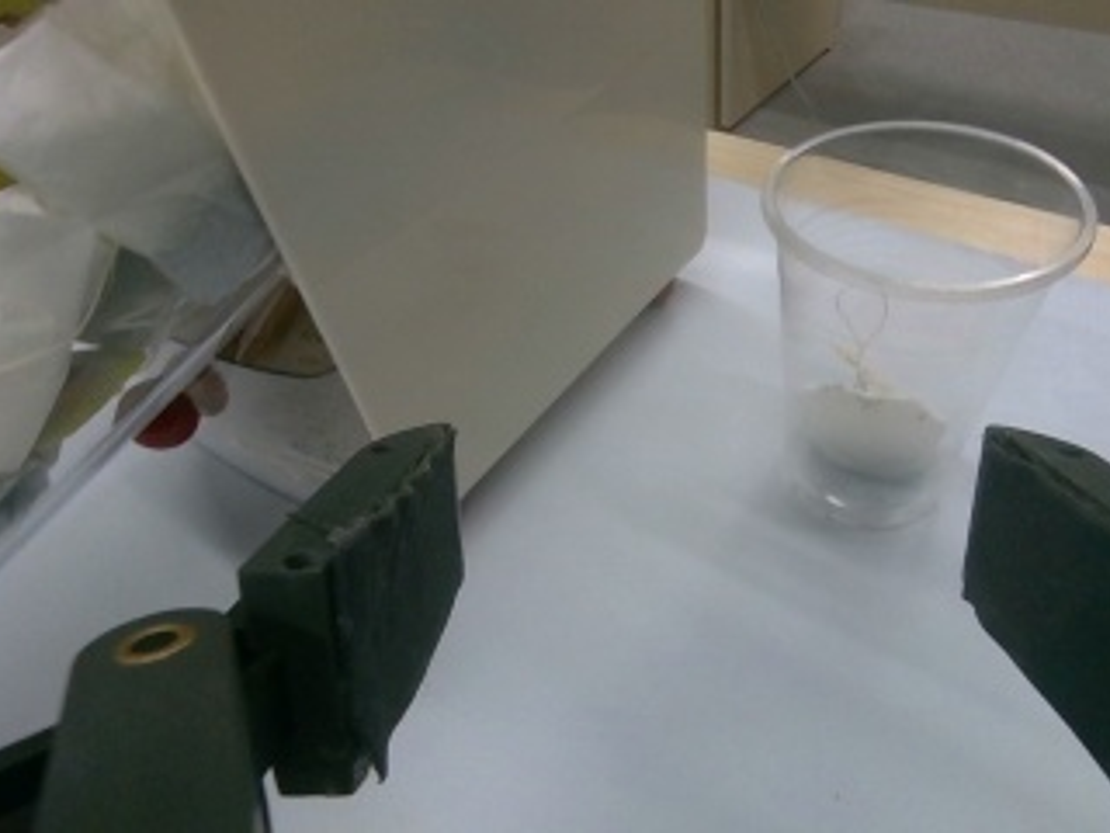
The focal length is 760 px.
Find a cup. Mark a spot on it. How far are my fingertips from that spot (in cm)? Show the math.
Where the fingertips would meet: at (703, 474), depth ~ 11.2 cm
Cup: at (927, 216), depth ~ 20.0 cm
Forward = object depth - fingertip depth = 20.0 - 11.2 = 8.8 cm
Right of the fingertips ~ 6.7 cm
Down from the fingertips ~ -6.2 cm
Straight-line distance = sqrt(forward**2 + right**2 + down**2) = sqrt(8.8**2 + 6.7**2 + (-6.2)**2) = 12.7 cm
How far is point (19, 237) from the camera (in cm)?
10.7
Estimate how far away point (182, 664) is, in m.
0.060
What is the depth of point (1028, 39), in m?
1.943
